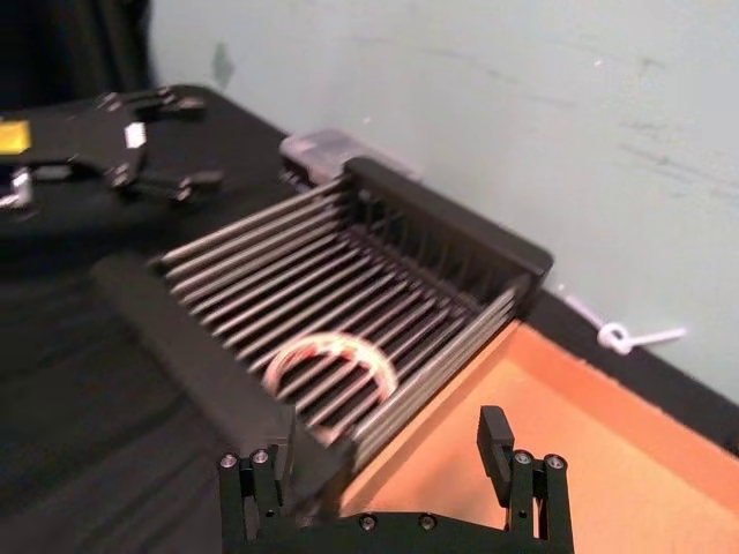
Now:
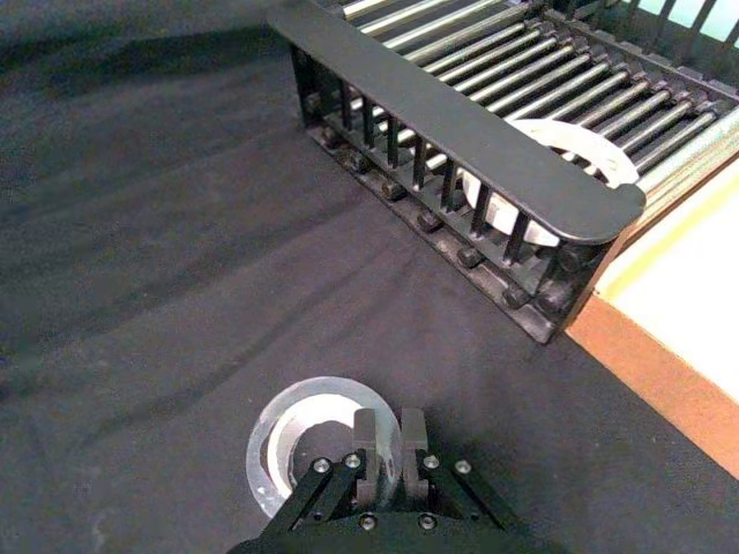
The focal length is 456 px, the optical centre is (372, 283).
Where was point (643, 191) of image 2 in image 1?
[351, 444]
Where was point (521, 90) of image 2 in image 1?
[322, 301]
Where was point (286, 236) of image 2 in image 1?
[97, 457]
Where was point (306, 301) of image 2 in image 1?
[105, 530]
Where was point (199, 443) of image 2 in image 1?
out of view
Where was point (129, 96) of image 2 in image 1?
out of view
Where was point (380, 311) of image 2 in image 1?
[174, 532]
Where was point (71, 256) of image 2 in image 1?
out of view
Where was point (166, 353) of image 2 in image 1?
out of view
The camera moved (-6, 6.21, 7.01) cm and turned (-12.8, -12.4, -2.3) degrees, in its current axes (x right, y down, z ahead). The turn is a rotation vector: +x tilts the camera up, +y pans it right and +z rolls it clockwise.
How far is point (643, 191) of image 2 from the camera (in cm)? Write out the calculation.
In image 1: (351, 444)
Lens distortion: small
With the camera's turn undone = (351, 444) rotated by (12.8, 12.4, 2.3) degrees = (445, 338)
Parallax in x = 445 - 643 = -198 px
Pixels from centre = 445 - 372 = 73 px
Depth = (focal length × move right - pixels from centre × move ahead) / parallax = (456 × (-6) - 73 × 7.01) / (-198) = (-2736 - 511.73) / (-198) = -3247.73 / (-198) = 16.4 cm
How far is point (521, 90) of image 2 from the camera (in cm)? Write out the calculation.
In image 1: (322, 301)
Lens distortion: small
With the camera's turn undone = (322, 301) rotated by (12.8, 12.4, 2.3) degrees = (423, 198)
Parallax in y = 198 - 90 = 108 px
Pixels from centre = 198 - 283 = -85 px
Depth = (focal length × move down - pixels from centre × move ahead) / parallax = (456 × 6.21 - (-85) × 7.01) / 108 = (2831.76 - (-595.85)) / 108 = 3427.61 / 108 = 31.7 cm
